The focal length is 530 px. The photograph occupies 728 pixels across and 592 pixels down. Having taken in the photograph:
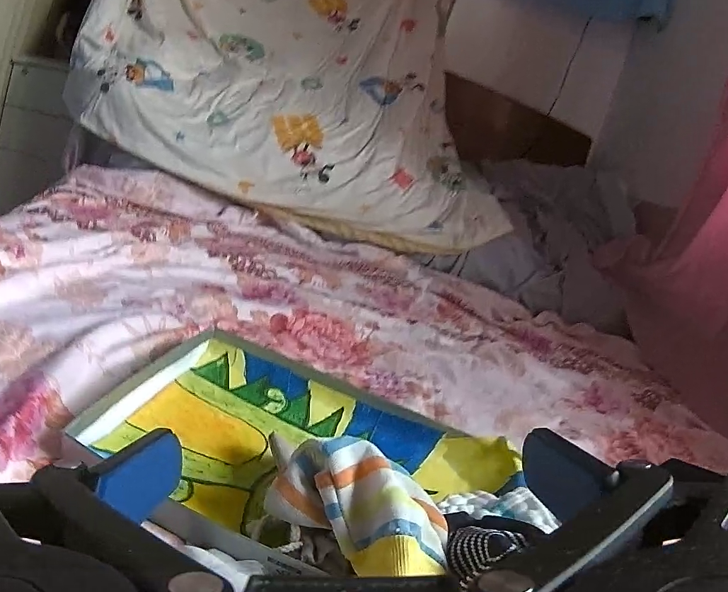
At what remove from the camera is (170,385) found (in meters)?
0.500

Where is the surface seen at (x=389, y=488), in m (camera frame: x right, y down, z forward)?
(0.017, 0.123, 0.322)

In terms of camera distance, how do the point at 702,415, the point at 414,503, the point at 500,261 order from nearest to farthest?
the point at 414,503, the point at 702,415, the point at 500,261

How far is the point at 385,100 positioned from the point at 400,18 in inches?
13.78

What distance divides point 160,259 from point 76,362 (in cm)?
36.4

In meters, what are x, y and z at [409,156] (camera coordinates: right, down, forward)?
(0.108, -0.326, 1.201)

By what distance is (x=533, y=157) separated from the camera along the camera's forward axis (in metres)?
1.831

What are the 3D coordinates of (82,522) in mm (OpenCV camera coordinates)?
(-45, 36, 70)

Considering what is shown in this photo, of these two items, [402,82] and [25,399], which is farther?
[402,82]

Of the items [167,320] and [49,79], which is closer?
[167,320]

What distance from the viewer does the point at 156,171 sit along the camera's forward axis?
1.039 metres

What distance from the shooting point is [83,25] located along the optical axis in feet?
3.354

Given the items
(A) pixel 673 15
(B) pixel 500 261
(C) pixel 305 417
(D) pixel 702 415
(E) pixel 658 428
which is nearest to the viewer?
(C) pixel 305 417

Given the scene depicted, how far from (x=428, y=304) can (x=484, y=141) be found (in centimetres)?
101.2

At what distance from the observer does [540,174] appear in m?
1.582

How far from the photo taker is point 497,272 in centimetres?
118.5

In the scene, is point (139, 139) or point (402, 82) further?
point (402, 82)

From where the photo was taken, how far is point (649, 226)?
1.438 metres

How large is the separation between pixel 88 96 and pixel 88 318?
720 millimetres

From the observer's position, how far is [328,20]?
1.376 meters

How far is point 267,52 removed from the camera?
128.7 centimetres

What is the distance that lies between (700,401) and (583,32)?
1.465 m

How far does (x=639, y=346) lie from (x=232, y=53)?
1.263 m
